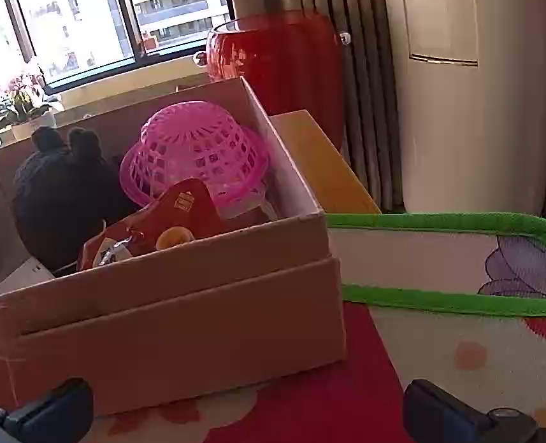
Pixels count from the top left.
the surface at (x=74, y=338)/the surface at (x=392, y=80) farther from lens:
the surface at (x=392, y=80)
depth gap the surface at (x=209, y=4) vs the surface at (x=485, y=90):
178.8 cm
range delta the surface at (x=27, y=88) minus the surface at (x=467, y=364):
216.1 cm
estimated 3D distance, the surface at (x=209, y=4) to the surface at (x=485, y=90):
218.8 cm
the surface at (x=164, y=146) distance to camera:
24.1 cm
